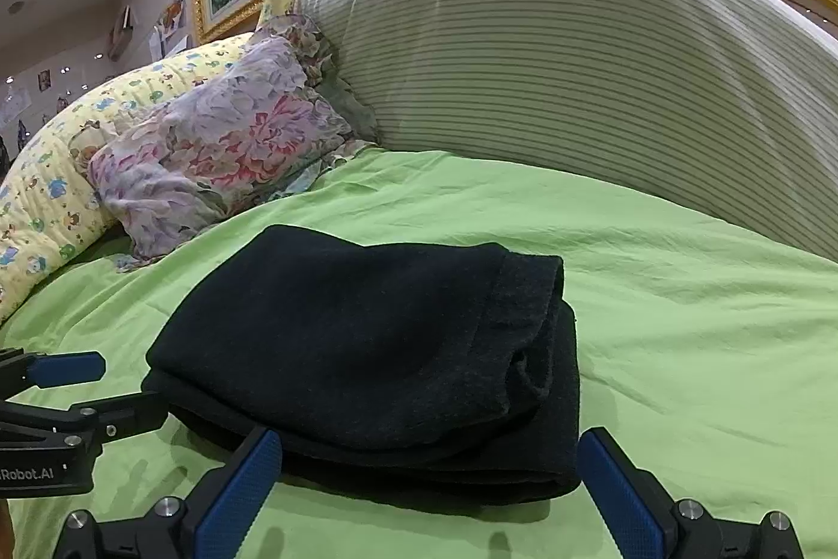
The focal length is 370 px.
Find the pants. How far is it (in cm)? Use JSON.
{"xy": [373, 361], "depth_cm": 15.5}
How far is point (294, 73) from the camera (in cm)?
41.9
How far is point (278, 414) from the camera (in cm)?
14.9
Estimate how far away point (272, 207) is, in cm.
40.5
